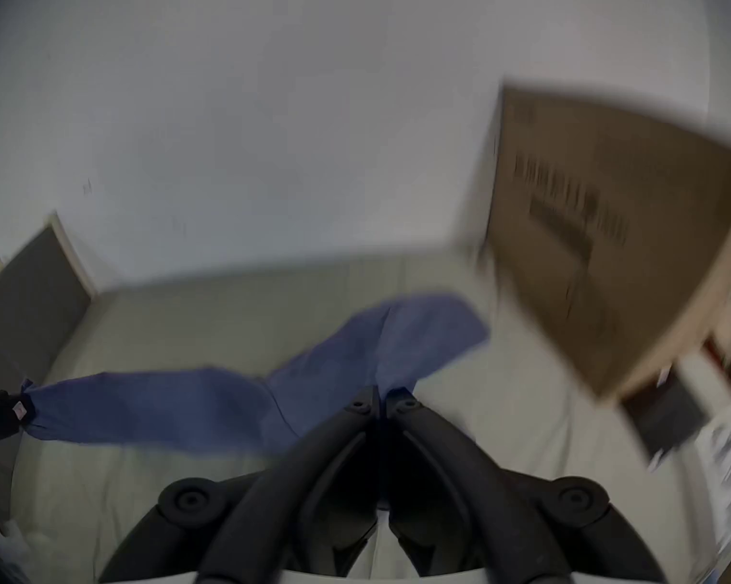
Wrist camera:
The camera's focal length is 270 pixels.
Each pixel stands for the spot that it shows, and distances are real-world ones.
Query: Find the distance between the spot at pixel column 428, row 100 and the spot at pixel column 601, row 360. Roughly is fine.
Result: 67cm.
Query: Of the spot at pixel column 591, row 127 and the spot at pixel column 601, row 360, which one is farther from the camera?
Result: The spot at pixel column 601, row 360.
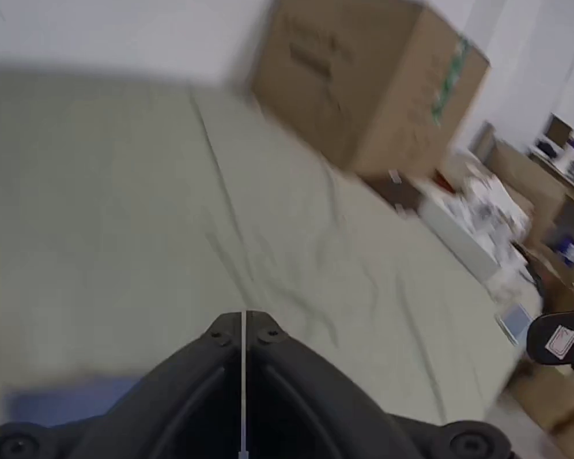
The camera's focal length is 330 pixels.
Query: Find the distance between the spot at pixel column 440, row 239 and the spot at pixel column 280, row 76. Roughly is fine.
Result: 74cm.
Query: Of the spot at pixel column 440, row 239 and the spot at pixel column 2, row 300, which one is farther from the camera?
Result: The spot at pixel column 440, row 239.
